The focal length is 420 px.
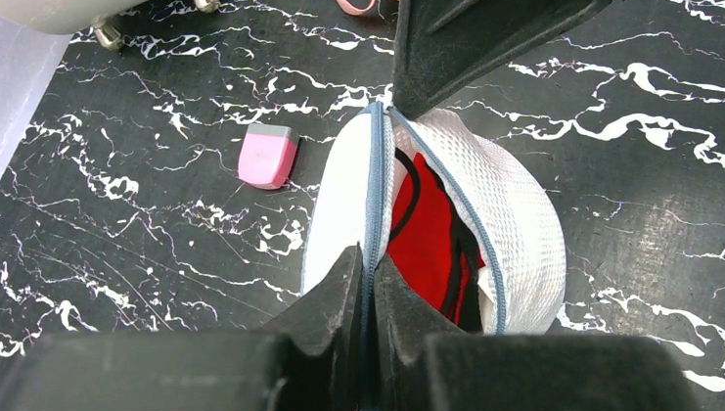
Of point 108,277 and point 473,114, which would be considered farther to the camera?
point 108,277

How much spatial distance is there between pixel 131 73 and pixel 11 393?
512 mm

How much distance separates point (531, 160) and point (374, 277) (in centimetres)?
23.1

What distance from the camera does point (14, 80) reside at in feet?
1.623

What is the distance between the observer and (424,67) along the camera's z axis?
0.500 feet

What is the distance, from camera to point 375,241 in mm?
125

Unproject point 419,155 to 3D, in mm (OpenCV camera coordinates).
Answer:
(22, -20, 166)

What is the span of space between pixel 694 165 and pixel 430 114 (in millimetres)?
217

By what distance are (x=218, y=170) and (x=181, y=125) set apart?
0.235ft

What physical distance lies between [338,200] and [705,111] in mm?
276

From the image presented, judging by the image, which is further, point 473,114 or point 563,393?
point 473,114

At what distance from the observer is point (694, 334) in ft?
0.814

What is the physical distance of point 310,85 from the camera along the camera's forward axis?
0.385 m

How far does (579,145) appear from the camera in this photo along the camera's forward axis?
0.298 meters

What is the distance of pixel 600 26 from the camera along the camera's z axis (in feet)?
1.036

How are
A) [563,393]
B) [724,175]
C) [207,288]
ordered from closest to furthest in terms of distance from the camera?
[563,393] < [724,175] < [207,288]

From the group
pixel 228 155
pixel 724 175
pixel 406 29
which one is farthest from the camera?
pixel 228 155

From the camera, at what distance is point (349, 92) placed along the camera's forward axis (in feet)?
1.213

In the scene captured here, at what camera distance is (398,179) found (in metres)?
0.154

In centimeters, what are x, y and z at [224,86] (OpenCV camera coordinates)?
(-13.5, -11.6, 41.7)

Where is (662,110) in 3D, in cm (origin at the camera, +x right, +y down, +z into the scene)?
(20.9, -6.7, 28.6)

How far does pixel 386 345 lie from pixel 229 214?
0.321 metres
